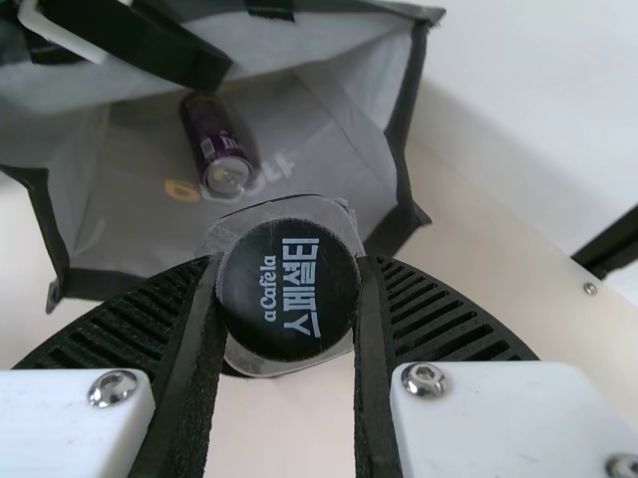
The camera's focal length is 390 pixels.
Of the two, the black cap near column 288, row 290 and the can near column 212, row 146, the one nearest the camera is the black cap.
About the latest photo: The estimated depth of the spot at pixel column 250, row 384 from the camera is 0.378 m.
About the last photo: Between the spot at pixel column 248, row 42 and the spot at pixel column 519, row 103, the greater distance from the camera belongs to the spot at pixel column 519, row 103.
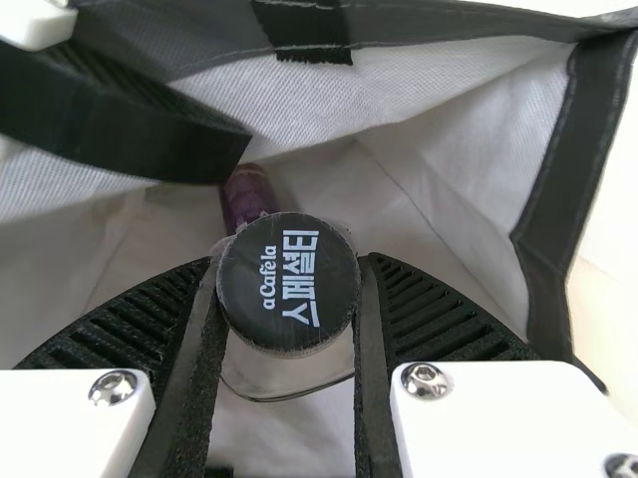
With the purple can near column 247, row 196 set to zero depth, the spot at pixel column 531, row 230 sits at -0.250 m.
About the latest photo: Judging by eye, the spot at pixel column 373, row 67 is 0.138 m from the camera.
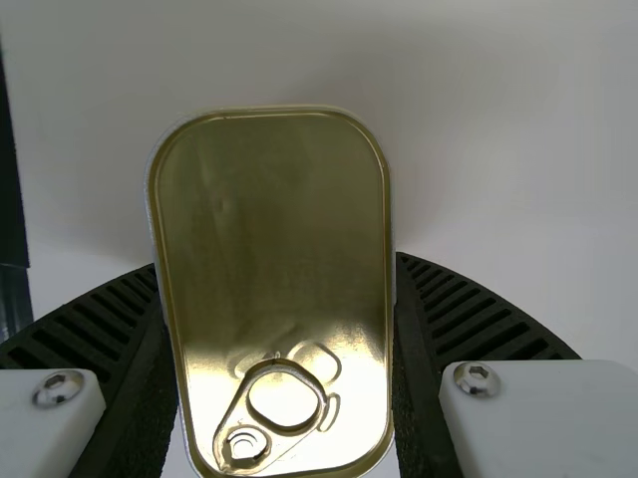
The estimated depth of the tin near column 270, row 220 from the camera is 0.087 m.
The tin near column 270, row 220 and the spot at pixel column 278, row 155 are 0.014 m apart.
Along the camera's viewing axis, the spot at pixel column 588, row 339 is 0.167 m out.
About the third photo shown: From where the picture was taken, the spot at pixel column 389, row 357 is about 0.095 m away.
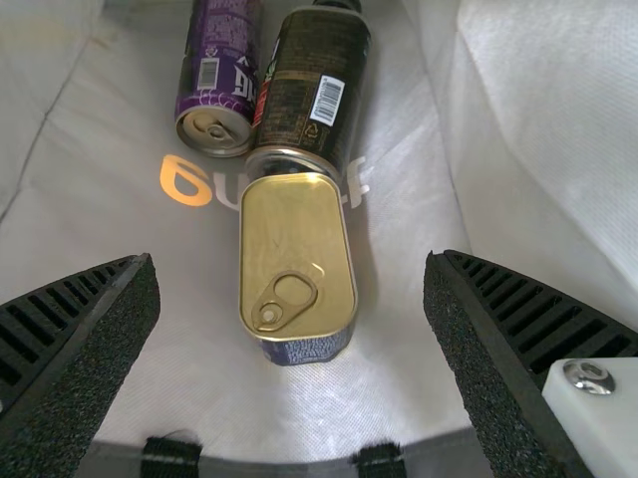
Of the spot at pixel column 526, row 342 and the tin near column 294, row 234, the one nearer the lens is the spot at pixel column 526, row 342.
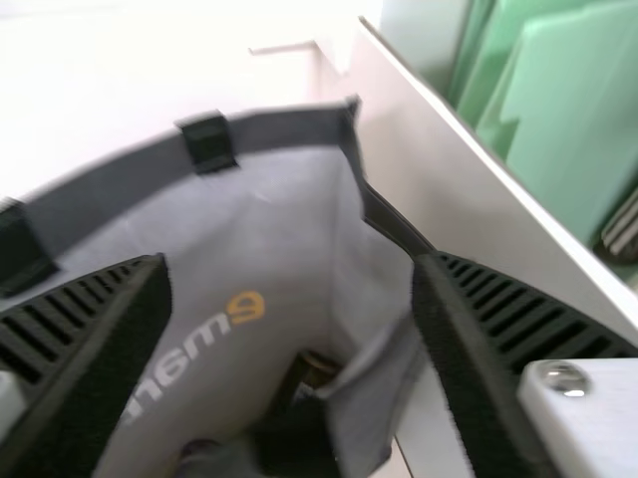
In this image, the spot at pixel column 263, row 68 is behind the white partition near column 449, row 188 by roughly 0.136 m.
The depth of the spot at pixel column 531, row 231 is 0.204 m.
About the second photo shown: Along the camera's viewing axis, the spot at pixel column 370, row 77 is 0.142 m out.
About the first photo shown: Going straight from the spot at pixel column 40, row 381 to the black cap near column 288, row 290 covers 0.052 m.
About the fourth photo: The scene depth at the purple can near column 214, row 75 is 0.255 m.
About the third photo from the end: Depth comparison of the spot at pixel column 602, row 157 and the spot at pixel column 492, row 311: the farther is the spot at pixel column 602, row 157.
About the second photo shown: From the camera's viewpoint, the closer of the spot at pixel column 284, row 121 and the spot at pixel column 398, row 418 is the spot at pixel column 398, row 418.
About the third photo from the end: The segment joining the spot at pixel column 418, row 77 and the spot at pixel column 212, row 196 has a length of 0.090 m.
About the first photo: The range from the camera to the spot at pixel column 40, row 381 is 0.064 m.
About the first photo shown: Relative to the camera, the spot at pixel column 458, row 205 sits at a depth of 0.480 m.
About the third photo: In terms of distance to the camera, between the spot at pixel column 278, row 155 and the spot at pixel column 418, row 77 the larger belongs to the spot at pixel column 418, row 77.
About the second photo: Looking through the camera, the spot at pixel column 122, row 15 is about 0.114 m away.
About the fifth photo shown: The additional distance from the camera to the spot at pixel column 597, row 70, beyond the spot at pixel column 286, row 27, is 0.147 m.
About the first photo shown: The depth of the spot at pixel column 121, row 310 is 0.088 m.
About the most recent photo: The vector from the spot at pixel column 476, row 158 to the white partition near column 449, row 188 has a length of 0.036 m.
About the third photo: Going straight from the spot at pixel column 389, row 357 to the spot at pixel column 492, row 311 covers 0.026 m.
